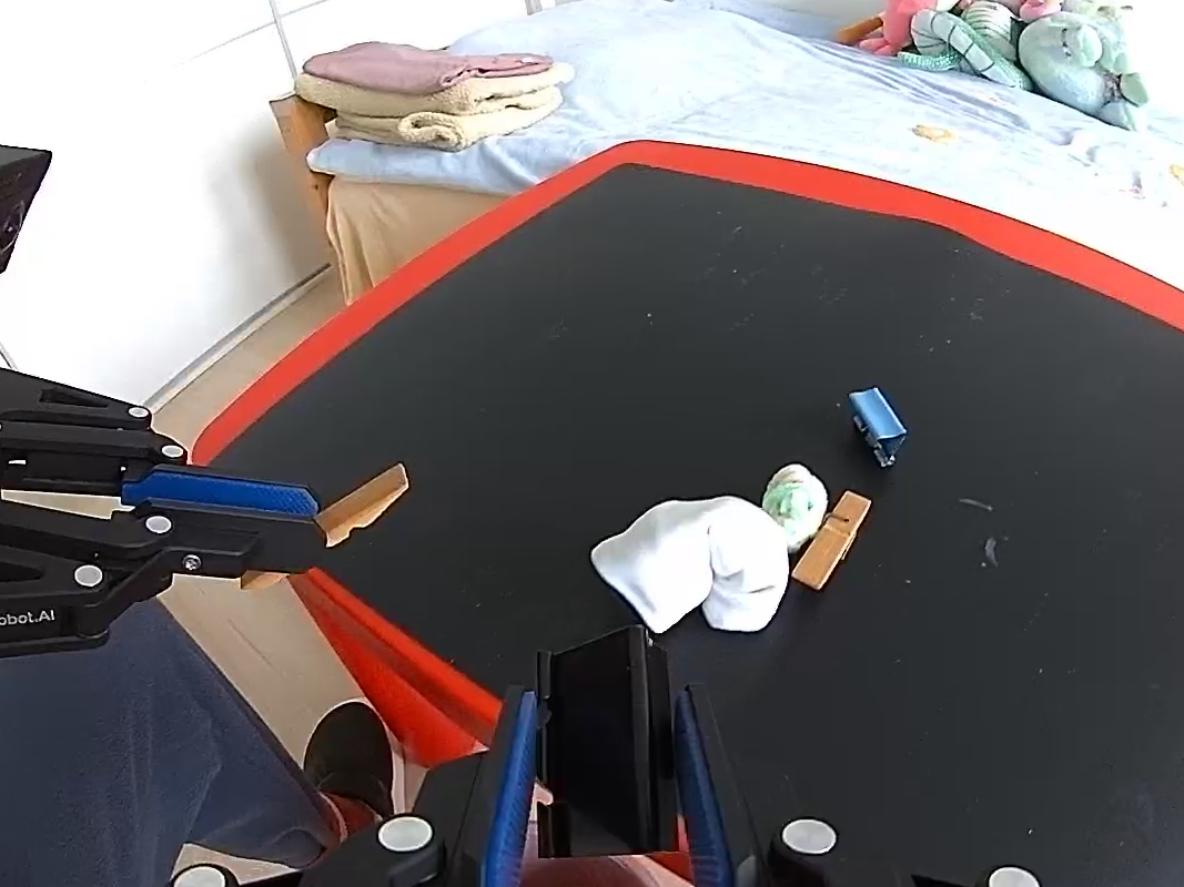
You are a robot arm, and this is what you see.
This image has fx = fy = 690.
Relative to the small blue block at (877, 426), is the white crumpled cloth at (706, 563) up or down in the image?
Down
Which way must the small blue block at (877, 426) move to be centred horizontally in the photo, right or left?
Left
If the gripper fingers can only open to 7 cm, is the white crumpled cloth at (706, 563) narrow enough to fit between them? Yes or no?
Yes
